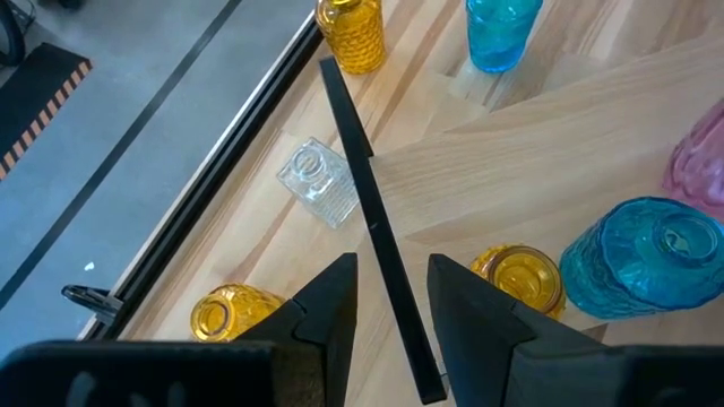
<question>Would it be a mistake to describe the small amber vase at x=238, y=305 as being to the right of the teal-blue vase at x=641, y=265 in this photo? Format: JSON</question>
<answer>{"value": "yes"}</answer>
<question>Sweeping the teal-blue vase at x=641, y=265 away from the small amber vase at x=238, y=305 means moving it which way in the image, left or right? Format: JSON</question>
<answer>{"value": "right"}</answer>
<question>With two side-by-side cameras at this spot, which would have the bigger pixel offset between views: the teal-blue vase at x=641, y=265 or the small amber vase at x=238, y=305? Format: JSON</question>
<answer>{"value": "the teal-blue vase"}</answer>
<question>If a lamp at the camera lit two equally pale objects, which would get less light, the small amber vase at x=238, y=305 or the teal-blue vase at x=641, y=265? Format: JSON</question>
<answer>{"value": "the small amber vase"}</answer>
